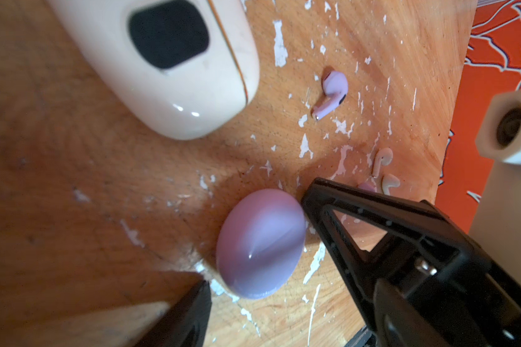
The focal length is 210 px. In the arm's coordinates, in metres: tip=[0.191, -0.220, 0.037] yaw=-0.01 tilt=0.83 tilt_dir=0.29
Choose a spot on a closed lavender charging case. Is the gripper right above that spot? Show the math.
Closed lavender charging case: pixel (260, 243)
Going straight down, the gripper lands at: (274, 281)
Gap right in the picture ≈ -0.007 m
Gap up in the picture ≈ 0.021 m
Picture right, in the arm's axes = (cos(yaw), sin(yaw)) = (cos(-0.01), sin(-0.01)) = (1.000, -0.010)
Picture up, in the arm's axes = (-sin(yaw), cos(yaw)) = (0.010, 1.000)
Move = gap right · picture right + gap up · picture up = -0.007 · (1.000, -0.010) + 0.021 · (0.010, 1.000) = (-0.007, 0.021) m
Target = tip + move = (0.191, -0.220) + (-0.007, 0.021) = (0.184, -0.199) m
Distance to move = √((-0.007)² + 0.021²) = 0.022 m
Lined up (within 0.02 m)? 0.022 ≥ 0.02, so no
